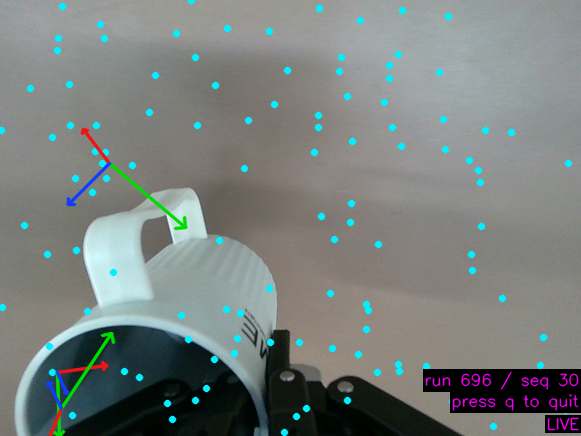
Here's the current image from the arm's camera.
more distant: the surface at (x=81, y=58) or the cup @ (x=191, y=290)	the surface at (x=81, y=58)
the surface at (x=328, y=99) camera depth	0.264 metres
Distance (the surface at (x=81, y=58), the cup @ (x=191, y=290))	0.250 metres
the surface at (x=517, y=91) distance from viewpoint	0.245 metres
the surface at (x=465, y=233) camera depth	0.289 metres
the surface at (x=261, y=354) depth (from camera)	0.130 metres
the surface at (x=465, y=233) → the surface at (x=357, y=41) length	0.174 metres
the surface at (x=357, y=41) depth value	0.247 metres
